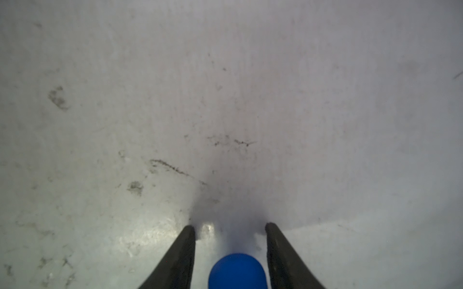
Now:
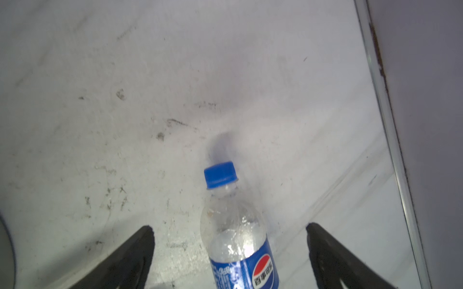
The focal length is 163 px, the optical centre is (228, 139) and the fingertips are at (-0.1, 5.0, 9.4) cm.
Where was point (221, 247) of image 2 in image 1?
out of view
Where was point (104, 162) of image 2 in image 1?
[32, 216]
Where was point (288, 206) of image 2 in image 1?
out of view
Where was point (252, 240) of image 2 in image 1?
out of view
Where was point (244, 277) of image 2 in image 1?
out of view
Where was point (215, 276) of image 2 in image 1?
out of view
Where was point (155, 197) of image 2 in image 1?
[122, 280]
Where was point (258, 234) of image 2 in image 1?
out of view
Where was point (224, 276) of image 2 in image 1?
out of view
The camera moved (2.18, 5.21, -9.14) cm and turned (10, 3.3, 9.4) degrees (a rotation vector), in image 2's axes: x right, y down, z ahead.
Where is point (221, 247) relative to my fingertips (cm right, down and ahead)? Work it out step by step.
Same point in image 1: out of view, so can't triangulate
Depth by eye ≈ 14.2 cm
Right of the camera ≈ -0.6 cm
Down from the camera ≈ 8.8 cm
Offset = (right, down, depth) - fingertips = (-0.6, 8.8, 14.2) - (-0.1, 5.0, 9.4) = (-0.5, 3.8, 4.8) cm
Would closing now pinch that exact spot? no
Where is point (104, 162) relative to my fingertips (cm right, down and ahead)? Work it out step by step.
Same point in image 1: (32, 216)
Lens distortion: small
With the camera's turn undone = (32, 216) rotated by (-10, -3.3, -9.4) degrees = (-1, 304)
Disparity in y = 304 - 162 = 142 px
Pixels from centre = 304 - 139 = 165 px
Depth = (focal length × move down - pixels from centre × move ahead) / disparity = (163 × 5.21 - 165 × (-9.14)) / 142 = (849.23 - (-1508.1)) / 142 = 2357.33 / 142 = 16.6 cm
Right of the camera ≈ -12.7 cm
Down from the camera ≈ 2.1 cm
Offset = (right, down, depth) - fingertips = (-12.7, 2.1, 16.6) - (-0.1, 5.0, 9.4) = (-12.6, -2.9, 7.2) cm
Would closing now pinch that exact spot? no
